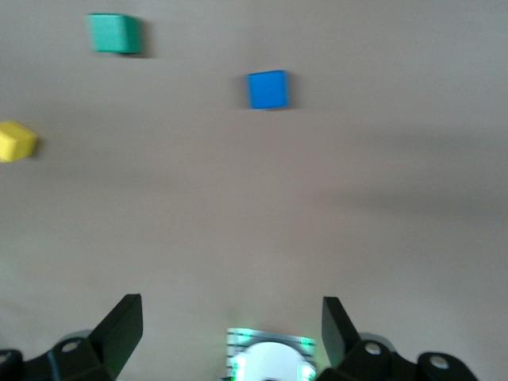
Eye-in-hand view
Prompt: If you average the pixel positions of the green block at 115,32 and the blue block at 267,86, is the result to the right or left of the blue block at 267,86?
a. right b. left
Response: b. left

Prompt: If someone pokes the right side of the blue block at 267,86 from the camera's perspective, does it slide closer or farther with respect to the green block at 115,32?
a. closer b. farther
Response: a. closer

